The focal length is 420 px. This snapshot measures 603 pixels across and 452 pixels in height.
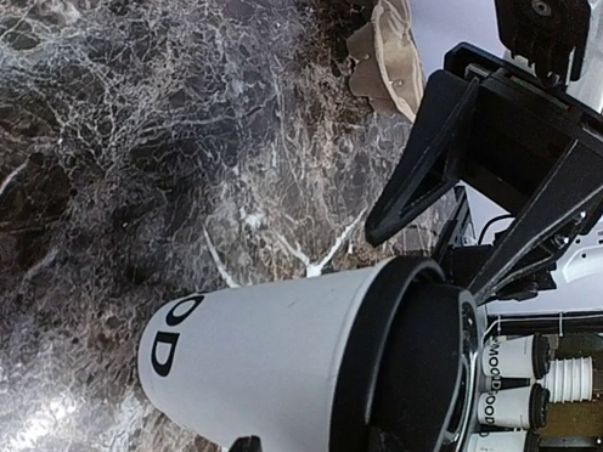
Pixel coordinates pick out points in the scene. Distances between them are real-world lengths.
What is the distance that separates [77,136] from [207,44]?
102mm

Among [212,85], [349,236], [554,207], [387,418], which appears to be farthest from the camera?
[349,236]

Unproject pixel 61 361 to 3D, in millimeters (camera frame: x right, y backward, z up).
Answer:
(-94, -138, -52)

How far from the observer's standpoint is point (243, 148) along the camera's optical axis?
0.239 m

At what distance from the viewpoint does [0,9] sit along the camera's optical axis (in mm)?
122

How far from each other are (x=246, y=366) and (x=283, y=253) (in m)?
0.140

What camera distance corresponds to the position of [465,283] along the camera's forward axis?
1.593 ft

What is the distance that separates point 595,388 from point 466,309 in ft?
2.487

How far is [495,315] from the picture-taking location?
756 mm

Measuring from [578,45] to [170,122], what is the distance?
0.179 meters

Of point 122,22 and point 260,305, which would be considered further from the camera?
point 122,22

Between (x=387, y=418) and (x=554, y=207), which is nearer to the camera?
(x=387, y=418)

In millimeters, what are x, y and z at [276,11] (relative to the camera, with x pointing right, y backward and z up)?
(-19, -278, 157)

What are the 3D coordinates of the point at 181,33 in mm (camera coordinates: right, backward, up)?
(-65, -204, 104)

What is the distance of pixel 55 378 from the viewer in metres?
0.134

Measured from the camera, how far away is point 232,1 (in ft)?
0.787

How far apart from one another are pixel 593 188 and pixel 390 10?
298 mm

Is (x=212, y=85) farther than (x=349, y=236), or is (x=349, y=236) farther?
(x=349, y=236)

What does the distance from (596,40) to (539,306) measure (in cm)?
73.0

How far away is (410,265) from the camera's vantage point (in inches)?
4.61

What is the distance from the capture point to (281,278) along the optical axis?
257 millimetres

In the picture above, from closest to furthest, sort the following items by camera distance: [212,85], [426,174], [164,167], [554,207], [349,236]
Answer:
[554,207] < [426,174] < [164,167] < [212,85] < [349,236]

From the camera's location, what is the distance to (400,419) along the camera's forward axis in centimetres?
9.5
